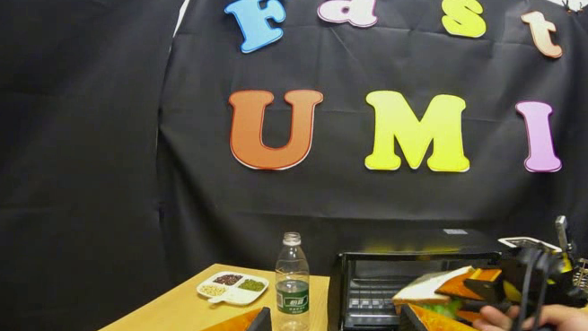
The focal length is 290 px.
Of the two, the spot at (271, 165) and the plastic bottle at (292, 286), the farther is the spot at (271, 165).
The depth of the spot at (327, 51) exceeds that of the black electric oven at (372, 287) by 0.386 m.
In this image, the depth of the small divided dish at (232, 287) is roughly 0.593 m.
